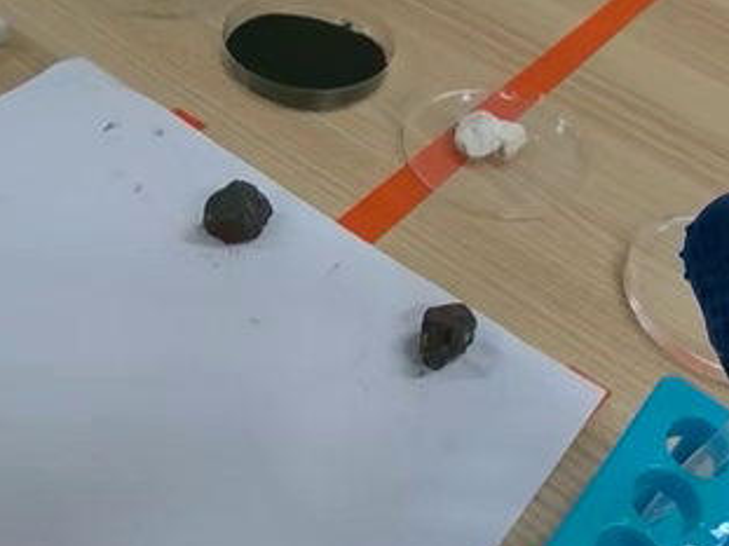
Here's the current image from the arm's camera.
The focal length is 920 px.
Weighing the petri dish @ (523, 186) against the white paper sheet @ (169, 497) for camera distance, the nearer is the white paper sheet.
The estimated width of the petri dish @ (523, 186) is 8.9cm.
The estimated width of the dark stone @ (237, 214) is 2.6cm.
The dark stone @ (237, 214) appears at a camera distance of 37.6cm.
In this image, the depth of the orange tape @ (404, 190) is roughly 42.2cm.
